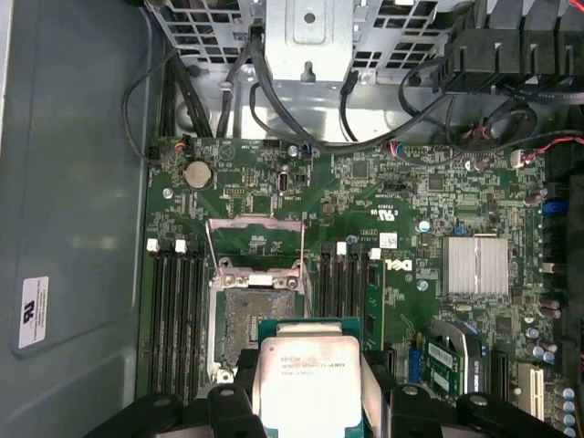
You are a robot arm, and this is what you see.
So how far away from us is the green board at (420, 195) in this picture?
approximately 0.275 m
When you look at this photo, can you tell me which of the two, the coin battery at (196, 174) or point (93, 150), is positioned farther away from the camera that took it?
the coin battery at (196, 174)
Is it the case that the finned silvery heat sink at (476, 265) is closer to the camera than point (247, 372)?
nope
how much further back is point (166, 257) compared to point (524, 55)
approximately 0.064 m
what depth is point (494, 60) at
approximately 0.204 m
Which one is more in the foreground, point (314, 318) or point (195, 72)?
point (314, 318)
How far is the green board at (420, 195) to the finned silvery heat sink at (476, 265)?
approximately 0.064 m
